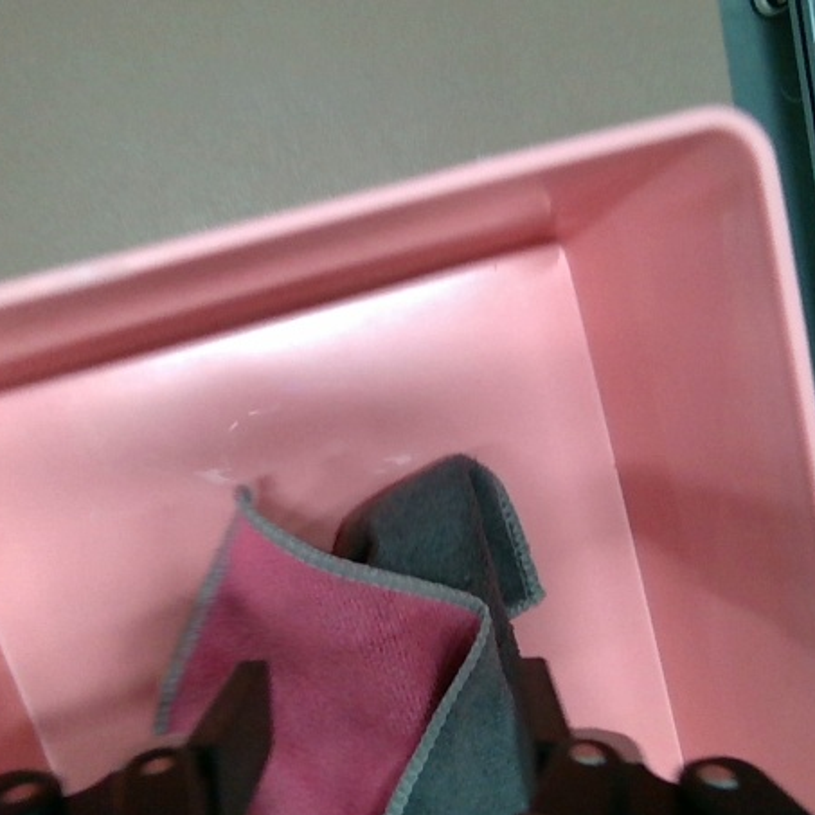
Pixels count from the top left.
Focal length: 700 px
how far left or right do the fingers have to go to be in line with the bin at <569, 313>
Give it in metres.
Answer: right 0.058 m
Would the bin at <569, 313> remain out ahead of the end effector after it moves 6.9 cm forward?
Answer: yes
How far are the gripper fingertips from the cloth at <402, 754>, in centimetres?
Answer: 1.5 cm
